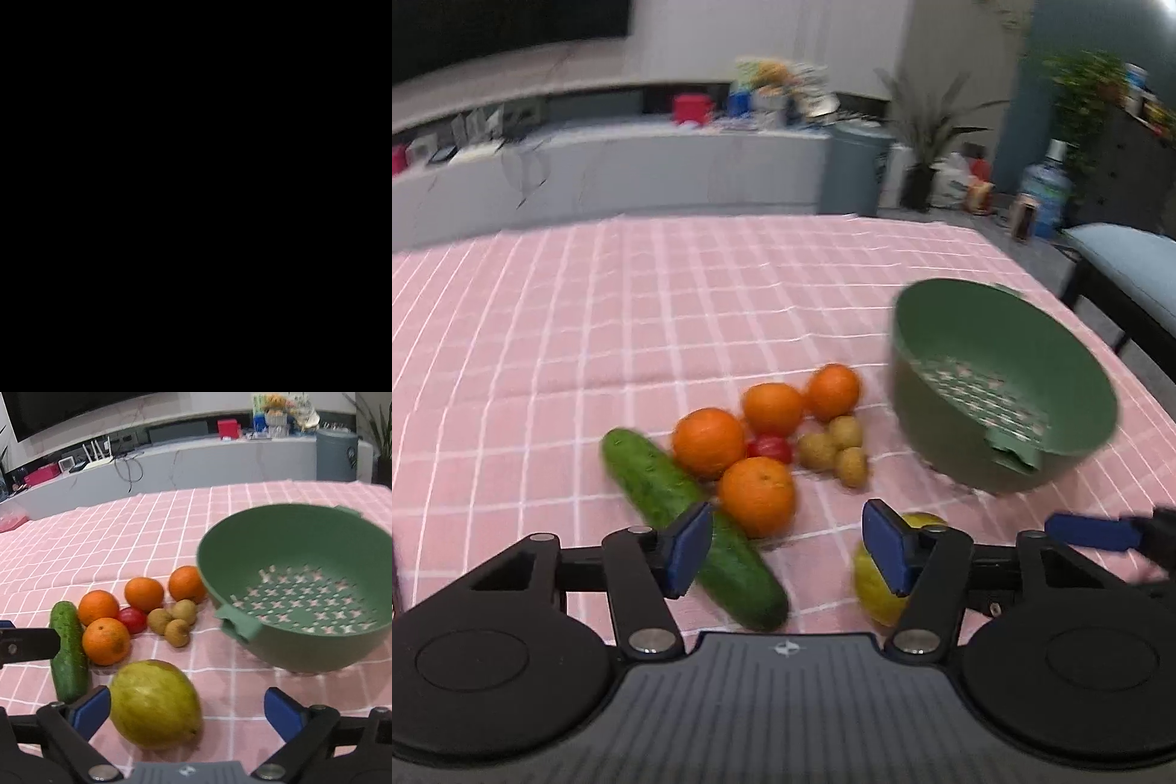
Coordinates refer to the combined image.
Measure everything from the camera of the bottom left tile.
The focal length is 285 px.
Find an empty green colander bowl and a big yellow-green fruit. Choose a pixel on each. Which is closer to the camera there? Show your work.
Empty green colander bowl: at (306, 535), depth ≈ 28.9 cm
Big yellow-green fruit: at (156, 703), depth ≈ 17.2 cm
Compare the depths: 17.2 < 28.9
Answer: big yellow-green fruit
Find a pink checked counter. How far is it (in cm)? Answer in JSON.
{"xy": [347, 689], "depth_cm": 20.5}
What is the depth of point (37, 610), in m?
0.361
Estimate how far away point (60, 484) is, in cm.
159.1
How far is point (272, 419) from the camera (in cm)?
134.9
